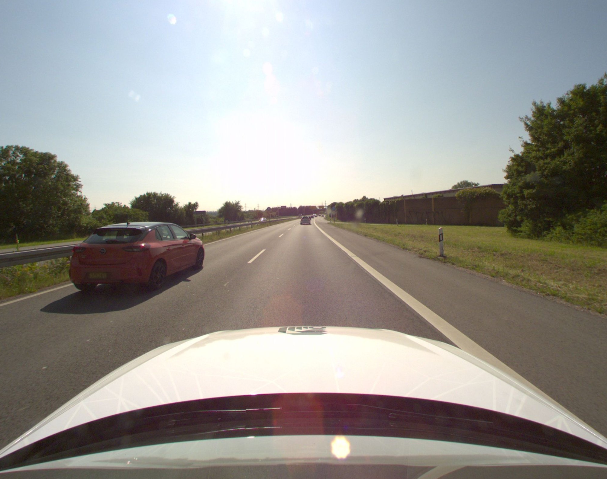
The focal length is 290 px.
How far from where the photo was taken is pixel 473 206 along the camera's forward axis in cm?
4418

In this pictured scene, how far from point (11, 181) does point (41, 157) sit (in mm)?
4306

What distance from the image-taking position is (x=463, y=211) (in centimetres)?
4546

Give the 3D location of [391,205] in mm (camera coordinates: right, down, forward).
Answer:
(17266, -6803, 57868)

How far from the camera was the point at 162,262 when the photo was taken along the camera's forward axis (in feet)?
21.0

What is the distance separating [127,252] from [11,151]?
3575 cm

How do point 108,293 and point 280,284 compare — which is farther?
point 280,284

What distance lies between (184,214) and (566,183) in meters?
68.5

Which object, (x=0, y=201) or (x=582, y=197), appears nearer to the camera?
(x=582, y=197)

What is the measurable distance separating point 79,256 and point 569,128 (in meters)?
31.4

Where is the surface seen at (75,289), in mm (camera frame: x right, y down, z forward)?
(-3304, 701, 4239)

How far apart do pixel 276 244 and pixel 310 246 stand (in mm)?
2101

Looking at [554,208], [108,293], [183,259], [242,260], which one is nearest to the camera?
[108,293]

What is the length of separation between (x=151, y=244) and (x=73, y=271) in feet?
5.82

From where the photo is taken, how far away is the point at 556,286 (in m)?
6.02

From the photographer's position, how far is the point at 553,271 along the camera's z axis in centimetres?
879

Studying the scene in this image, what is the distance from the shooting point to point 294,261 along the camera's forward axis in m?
9.92

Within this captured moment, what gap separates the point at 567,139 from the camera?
2176cm

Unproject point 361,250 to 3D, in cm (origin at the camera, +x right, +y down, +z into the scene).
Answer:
(251, 42, 1291)

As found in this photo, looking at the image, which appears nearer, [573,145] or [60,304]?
[60,304]

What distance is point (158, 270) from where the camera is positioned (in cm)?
634

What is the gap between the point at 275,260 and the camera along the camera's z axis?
33.2ft

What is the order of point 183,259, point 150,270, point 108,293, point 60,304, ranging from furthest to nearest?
point 183,259, point 150,270, point 108,293, point 60,304
